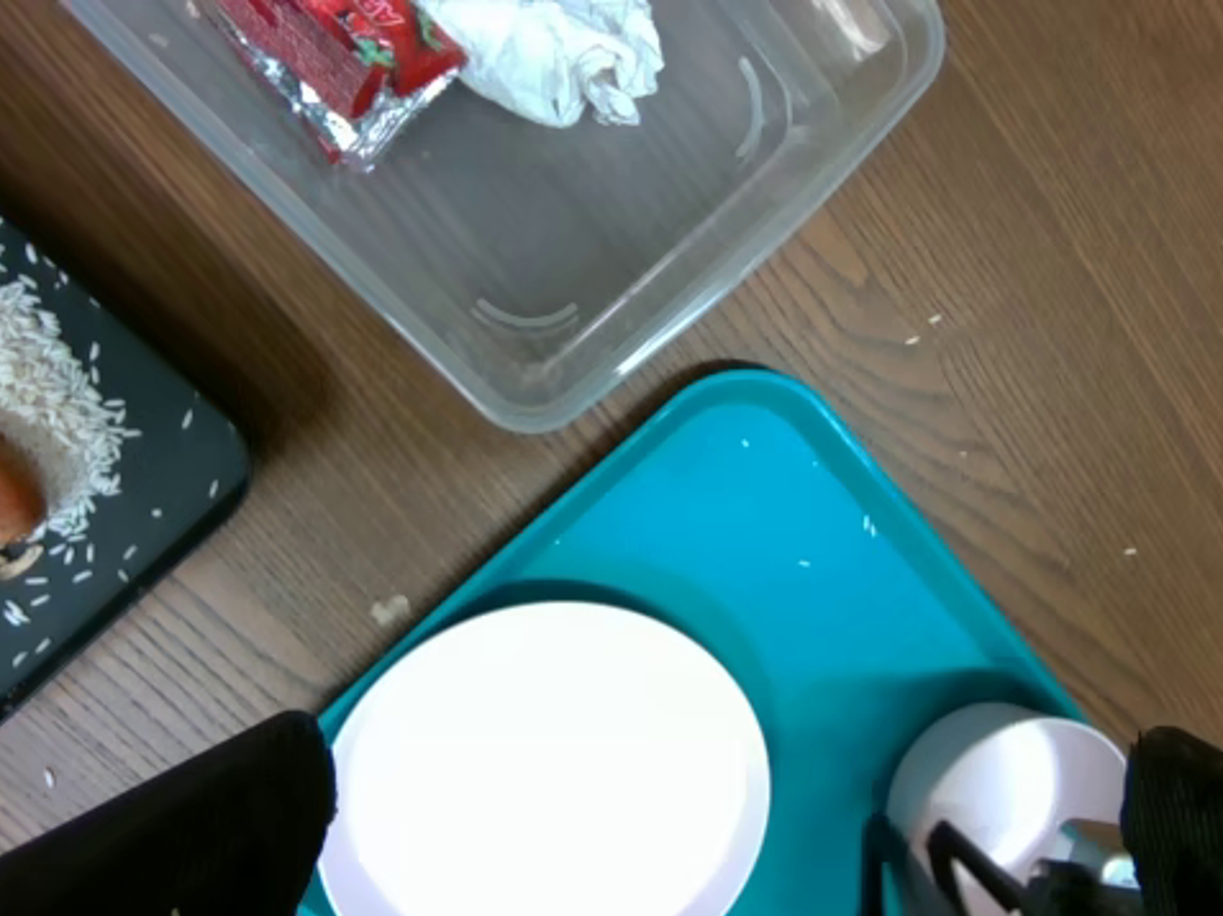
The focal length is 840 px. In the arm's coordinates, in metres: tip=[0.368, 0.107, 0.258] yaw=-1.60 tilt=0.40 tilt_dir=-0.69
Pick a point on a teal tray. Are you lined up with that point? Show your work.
Teal tray: at (737, 527)
Where the gripper would land: (570, 461)
Offset right in the image ≈ 0.071 m
Offset up in the image ≈ -0.030 m
Image right, in the arm's axes = (cos(yaw), sin(yaw)) = (cos(-1.60), sin(-1.60)) = (-0.029, -1.000)
Image up, in the arm's axes = (-sin(yaw), cos(yaw)) = (1.000, -0.029)
Move = offset right × image right + offset up × image up = 0.071 × (-0.029, -1.000) + (-0.030) × (1.000, -0.029) = (-0.032, -0.070) m
New position = tip + move = (0.368, 0.107) + (-0.032, -0.070) = (0.336, 0.037) m
Length of the move = √((-0.032)² + (-0.070)²) = 0.077 m
Lined up (within 0.02 m)? 0.077 ≥ 0.02, so no
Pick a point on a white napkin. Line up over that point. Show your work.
White napkin: at (565, 52)
Where the gripper would land: (570, 461)
Offset right in the image ≈ -0.003 m
Offset up in the image ≈ 0.145 m
Image right, in the arm's axes = (cos(yaw), sin(yaw)) = (cos(-1.60), sin(-1.60)) = (-0.029, -1.000)
Image up, in the arm's axes = (-sin(yaw), cos(yaw)) = (1.000, -0.029)
Move = offset right × image right + offset up × image up = -0.003 × (-0.029, -1.000) + 0.145 × (1.000, -0.029) = (0.145, -0.001) m
New position = tip + move = (0.368, 0.107) + (0.145, -0.001) = (0.513, 0.106) m
Length of the move = √(0.145² + (-0.001)²) = 0.145 m
Lined up before the move (within 0.02 m)? 0.145 ≥ 0.02, so no
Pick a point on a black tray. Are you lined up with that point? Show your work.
Black tray: at (183, 463)
Where the gripper would land: (570, 461)
Offset right in the image ≈ -0.138 m
Offset up in the image ≈ 0.004 m
Image right, in the arm's axes = (cos(yaw), sin(yaw)) = (cos(-1.60), sin(-1.60)) = (-0.029, -1.000)
Image up, in the arm's axes = (-sin(yaw), cos(yaw)) = (1.000, -0.029)
Move = offset right × image right + offset up × image up = -0.138 × (-0.029, -1.000) + 0.004 × (1.000, -0.029) = (0.008, 0.138) m
New position = tip + move = (0.368, 0.107) + (0.008, 0.138) = (0.376, 0.245) m
Length of the move = √(0.008² + 0.138²) = 0.138 m
Lined up (within 0.02 m)? 0.138 ≥ 0.02, so no
